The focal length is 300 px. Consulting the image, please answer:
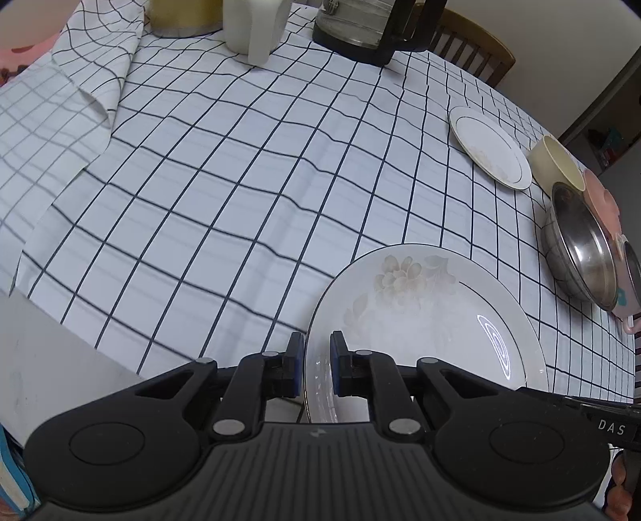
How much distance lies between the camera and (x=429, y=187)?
29.6 cm

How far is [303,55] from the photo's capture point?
356 millimetres

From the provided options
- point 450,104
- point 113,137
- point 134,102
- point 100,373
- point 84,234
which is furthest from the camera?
point 450,104

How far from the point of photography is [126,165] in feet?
0.74

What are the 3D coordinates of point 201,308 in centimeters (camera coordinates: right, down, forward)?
(-8.0, 2.9, 19.7)

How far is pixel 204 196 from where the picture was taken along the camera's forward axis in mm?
231

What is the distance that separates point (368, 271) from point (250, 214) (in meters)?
0.11

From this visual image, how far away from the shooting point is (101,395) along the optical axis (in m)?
0.15

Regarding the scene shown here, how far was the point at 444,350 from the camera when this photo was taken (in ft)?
0.65

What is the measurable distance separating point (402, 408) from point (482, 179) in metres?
0.36

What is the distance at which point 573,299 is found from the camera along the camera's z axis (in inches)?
11.85

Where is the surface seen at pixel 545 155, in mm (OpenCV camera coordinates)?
(361, -176, 347)

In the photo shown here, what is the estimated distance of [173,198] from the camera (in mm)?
224

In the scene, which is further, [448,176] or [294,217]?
[448,176]

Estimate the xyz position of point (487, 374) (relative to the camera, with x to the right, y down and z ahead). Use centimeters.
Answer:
(13.2, 8.4, 19.5)

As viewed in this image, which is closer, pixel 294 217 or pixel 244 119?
pixel 294 217

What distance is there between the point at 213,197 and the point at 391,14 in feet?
1.17

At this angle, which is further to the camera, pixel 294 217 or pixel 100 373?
pixel 294 217

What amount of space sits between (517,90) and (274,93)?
1.26 meters

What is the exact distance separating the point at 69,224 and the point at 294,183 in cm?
20.5

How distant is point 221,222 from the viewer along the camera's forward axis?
0.741 ft

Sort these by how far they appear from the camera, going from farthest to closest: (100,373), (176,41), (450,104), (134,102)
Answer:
1. (450,104)
2. (176,41)
3. (134,102)
4. (100,373)

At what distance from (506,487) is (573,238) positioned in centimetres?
48.8
